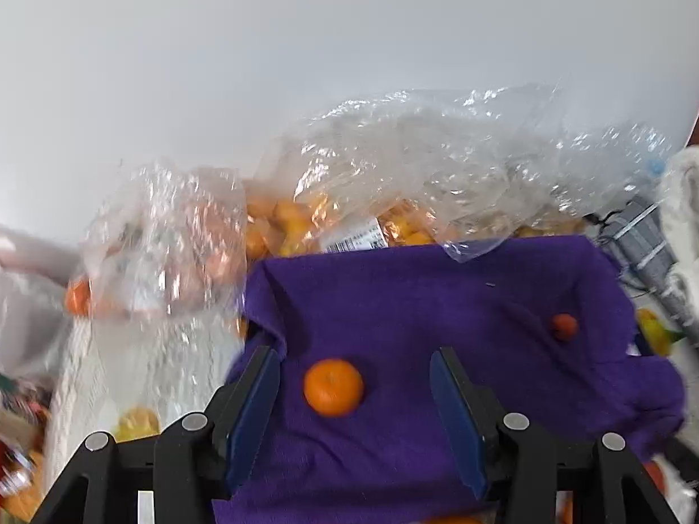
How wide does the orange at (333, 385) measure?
around 4.0cm
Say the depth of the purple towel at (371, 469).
around 20.2cm
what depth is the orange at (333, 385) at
around 21.9cm
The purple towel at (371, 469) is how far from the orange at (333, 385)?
around 6.3cm
